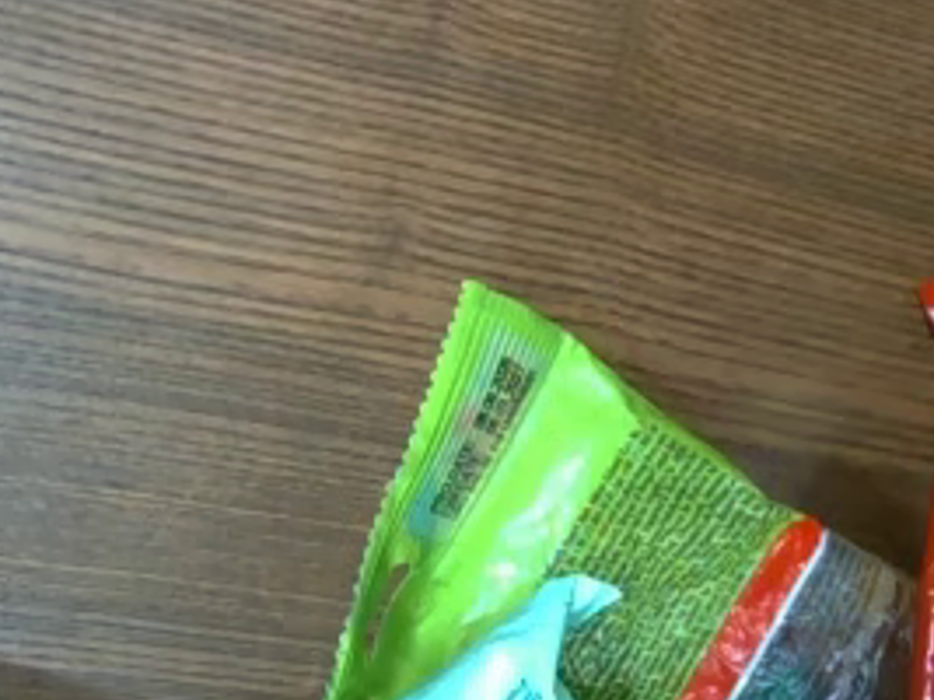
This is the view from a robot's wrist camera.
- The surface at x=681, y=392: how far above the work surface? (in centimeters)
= 0.0
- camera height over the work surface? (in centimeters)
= 22.1
